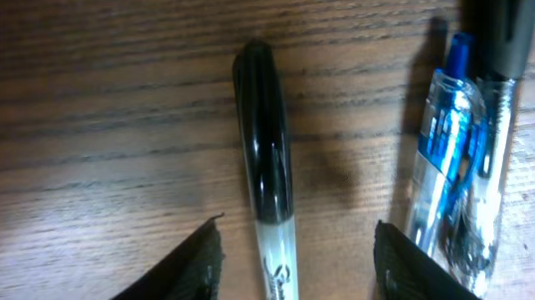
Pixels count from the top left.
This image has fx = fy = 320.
Question: How should the jaws travel relative to themselves to get to the blue pen near (451, 141)?
Answer: Roughly 4.2 cm right, 2.9 cm up and 0.7 cm forward.

